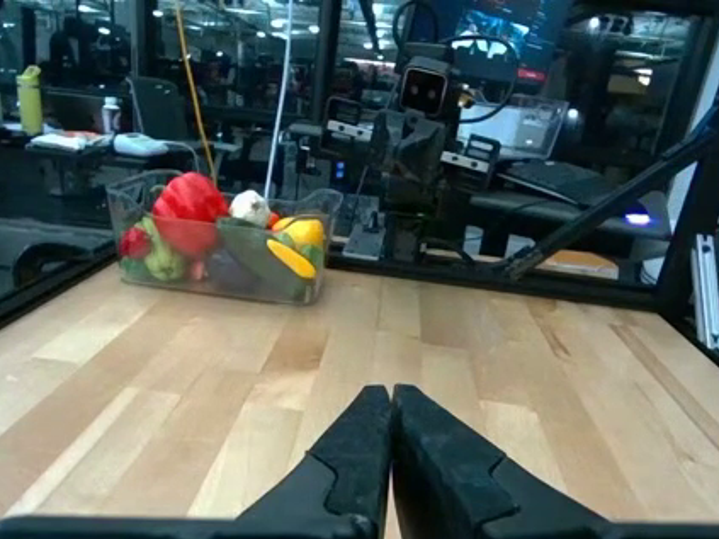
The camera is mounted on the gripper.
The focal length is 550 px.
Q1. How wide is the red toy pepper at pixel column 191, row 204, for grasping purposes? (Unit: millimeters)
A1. 84 mm or so.

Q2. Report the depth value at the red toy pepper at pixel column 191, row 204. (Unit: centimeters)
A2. 60.9 cm from the camera.

